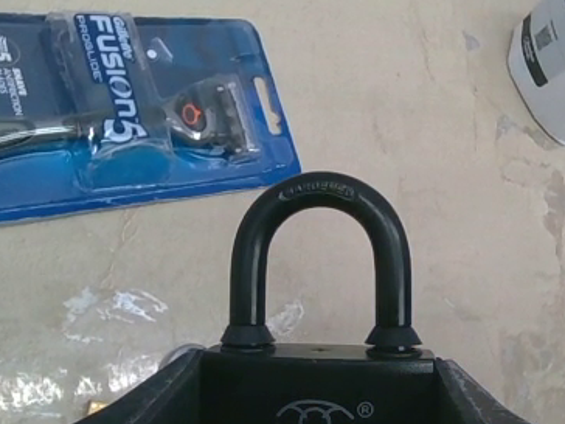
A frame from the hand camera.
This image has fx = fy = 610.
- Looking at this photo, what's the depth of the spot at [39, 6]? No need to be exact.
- 327 mm
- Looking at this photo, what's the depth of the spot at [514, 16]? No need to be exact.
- 506 mm
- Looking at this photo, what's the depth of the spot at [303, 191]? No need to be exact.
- 135 mm
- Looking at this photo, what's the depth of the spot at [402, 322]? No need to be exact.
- 130 mm
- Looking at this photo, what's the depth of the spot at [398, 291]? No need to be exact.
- 130 mm
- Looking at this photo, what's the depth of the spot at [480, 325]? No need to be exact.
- 379 mm
